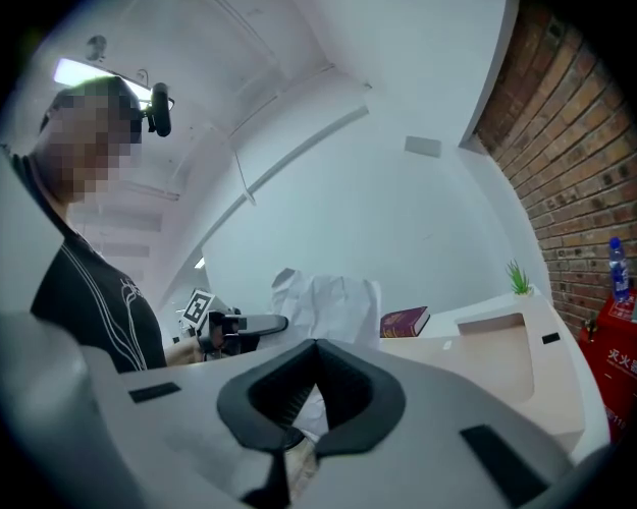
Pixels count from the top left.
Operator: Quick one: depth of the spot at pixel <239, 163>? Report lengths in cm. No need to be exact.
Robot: 134cm or so.
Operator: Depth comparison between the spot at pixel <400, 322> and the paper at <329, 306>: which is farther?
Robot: The spot at pixel <400, 322>.
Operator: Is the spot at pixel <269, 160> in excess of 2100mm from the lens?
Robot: no
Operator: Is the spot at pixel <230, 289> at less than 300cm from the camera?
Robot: yes
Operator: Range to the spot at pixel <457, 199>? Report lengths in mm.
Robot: Its depth is about 679mm.
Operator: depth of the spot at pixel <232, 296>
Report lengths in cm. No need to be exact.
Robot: Around 133cm.
